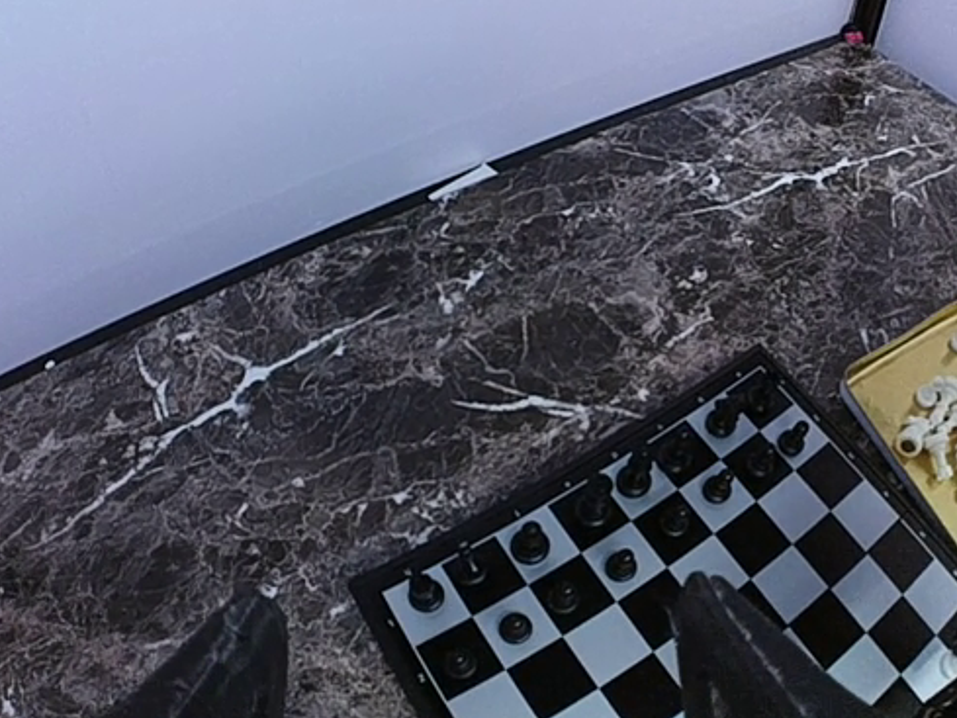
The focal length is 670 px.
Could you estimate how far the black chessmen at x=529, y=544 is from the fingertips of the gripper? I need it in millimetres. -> 230 millimetres
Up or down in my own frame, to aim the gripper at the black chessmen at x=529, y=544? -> down
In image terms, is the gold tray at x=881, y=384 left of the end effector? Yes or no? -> no
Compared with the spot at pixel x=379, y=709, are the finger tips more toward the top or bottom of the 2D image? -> top
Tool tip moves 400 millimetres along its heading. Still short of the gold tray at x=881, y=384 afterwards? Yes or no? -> no
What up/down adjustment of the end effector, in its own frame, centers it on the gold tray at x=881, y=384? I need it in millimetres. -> down 138 millimetres
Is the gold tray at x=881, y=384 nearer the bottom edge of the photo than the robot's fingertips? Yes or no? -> no
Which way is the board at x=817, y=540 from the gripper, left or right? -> right
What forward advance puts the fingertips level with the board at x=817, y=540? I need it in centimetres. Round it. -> 16 centimetres
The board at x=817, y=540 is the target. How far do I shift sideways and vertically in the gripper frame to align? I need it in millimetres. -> right 182 millimetres and down 169 millimetres
